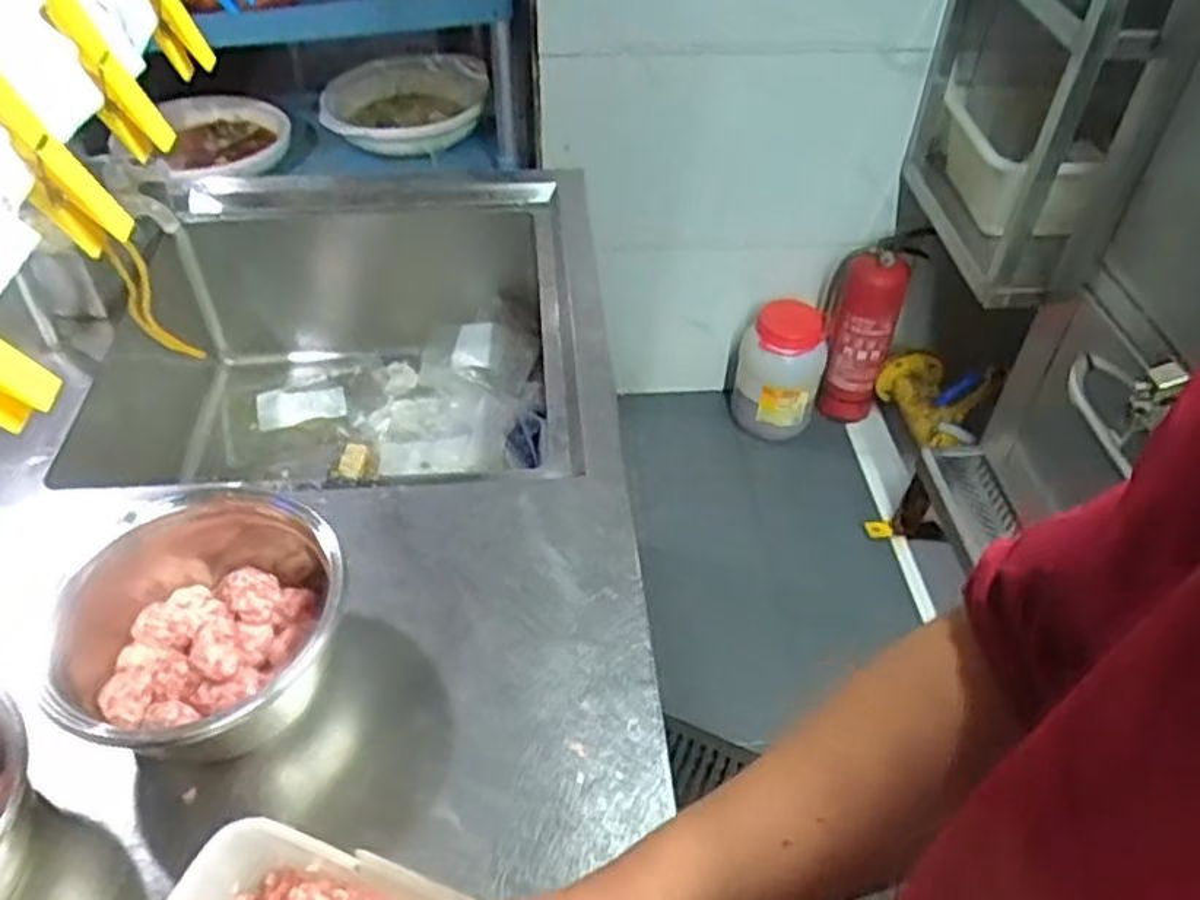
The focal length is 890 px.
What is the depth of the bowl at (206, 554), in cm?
67.6
